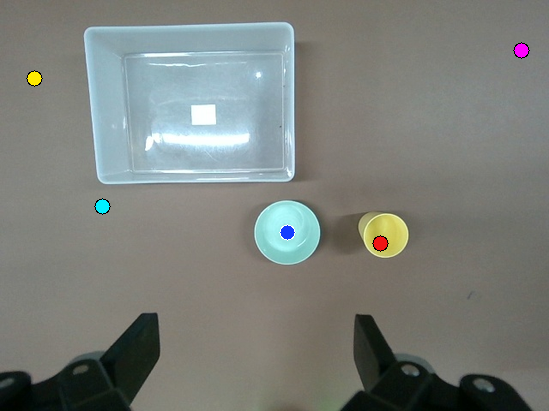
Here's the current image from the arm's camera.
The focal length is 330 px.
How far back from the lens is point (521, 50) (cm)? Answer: Roughly 59.0 centimeters.
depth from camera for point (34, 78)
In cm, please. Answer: It's roughly 60.5 centimeters from the lens.
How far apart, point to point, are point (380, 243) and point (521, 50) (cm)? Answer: Just about 42.5 centimeters.
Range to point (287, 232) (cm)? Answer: Point (287, 232) sits about 64.7 centimeters away.
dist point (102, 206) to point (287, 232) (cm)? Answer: My estimate is 36.3 centimeters.
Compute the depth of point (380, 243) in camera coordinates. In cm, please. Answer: Around 60.8 centimeters.
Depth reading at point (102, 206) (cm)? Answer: 64.1 centimeters.
